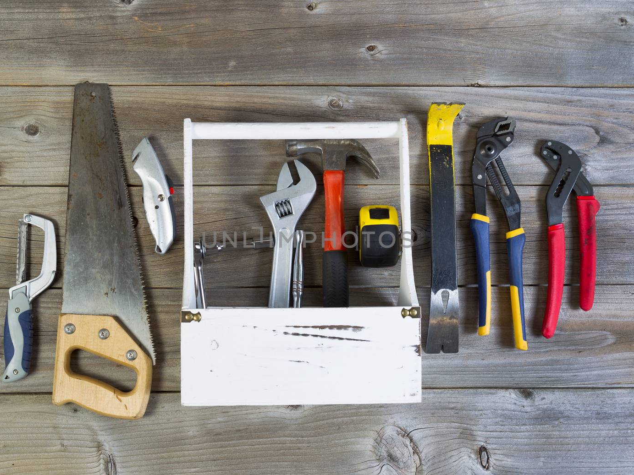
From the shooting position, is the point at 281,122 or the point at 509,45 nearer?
the point at 281,122

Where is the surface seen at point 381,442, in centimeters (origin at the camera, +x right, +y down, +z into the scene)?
(13, 40, 88)

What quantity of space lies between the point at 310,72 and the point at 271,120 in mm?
126

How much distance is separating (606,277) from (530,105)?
38cm

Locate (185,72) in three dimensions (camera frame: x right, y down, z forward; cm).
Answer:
(-27, -33, 89)

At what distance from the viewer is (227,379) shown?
27.8 inches

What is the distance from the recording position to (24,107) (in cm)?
88

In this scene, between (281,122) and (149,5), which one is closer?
(281,122)

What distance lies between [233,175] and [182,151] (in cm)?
11

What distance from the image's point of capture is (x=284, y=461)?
0.87m

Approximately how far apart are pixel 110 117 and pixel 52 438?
2.09ft

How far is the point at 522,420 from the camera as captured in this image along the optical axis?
34.9 inches

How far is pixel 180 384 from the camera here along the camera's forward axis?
808 millimetres

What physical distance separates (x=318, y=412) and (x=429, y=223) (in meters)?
0.43

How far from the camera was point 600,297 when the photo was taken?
0.91m

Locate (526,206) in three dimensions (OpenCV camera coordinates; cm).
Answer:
(42, -6, 90)

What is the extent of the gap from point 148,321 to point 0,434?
368mm

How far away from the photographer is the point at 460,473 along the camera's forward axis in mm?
880

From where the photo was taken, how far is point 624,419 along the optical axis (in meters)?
0.90

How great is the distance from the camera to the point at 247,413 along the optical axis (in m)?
0.87
